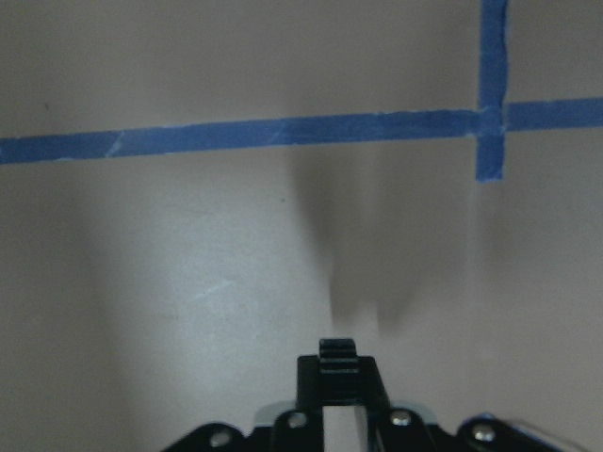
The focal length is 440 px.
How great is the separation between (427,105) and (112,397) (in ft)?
0.600

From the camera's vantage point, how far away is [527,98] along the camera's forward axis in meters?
0.153

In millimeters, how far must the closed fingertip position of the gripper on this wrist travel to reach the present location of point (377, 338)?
30

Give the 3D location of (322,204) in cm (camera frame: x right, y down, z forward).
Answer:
(0.7, -0.8, 16.8)

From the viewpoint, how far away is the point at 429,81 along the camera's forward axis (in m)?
0.154

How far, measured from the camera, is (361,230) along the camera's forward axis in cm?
17.0

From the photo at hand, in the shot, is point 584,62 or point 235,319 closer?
point 584,62

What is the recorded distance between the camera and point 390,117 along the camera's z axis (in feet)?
0.518

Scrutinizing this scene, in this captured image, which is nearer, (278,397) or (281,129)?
(281,129)

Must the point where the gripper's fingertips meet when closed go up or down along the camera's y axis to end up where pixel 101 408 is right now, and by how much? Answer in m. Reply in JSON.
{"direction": "down", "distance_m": 0.026}

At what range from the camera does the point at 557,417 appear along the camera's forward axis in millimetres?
185

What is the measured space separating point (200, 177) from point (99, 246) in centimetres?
5.2

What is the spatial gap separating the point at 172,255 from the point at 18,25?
10.1cm

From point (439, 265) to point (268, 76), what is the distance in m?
0.096

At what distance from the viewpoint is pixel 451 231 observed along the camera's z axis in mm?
167

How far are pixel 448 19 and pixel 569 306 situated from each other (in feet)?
0.389

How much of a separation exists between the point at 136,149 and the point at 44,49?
4.8 centimetres

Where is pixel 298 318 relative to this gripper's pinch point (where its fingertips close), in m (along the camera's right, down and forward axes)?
(-0.014, -0.019, 0.021)

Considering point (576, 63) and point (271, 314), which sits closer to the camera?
point (576, 63)

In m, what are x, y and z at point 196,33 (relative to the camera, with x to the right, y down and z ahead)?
(-0.038, -0.068, 0.155)

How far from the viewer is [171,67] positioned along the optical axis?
0.159m

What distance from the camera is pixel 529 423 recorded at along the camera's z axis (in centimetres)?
18.7

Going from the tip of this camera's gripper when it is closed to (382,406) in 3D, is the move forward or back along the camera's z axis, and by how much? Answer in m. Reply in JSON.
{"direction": "back", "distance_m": 0.038}

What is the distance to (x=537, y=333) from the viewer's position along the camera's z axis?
0.176m

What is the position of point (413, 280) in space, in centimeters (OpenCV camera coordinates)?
(4.3, 2.1, 17.4)
